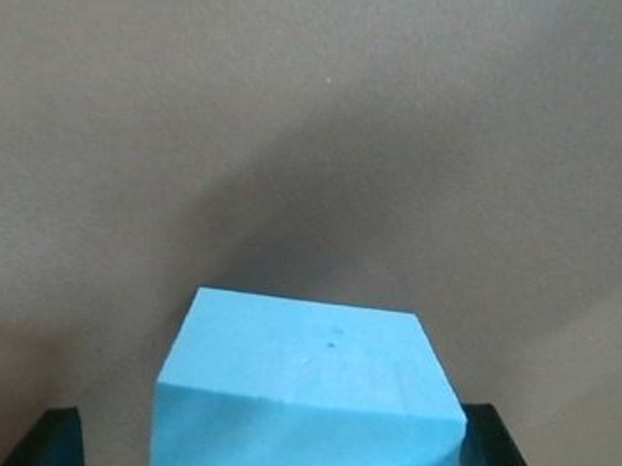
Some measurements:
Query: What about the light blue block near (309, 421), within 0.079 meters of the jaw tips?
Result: yes
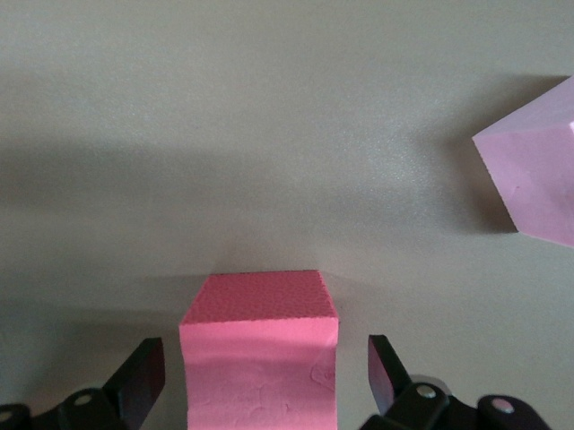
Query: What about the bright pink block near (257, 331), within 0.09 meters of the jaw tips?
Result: yes
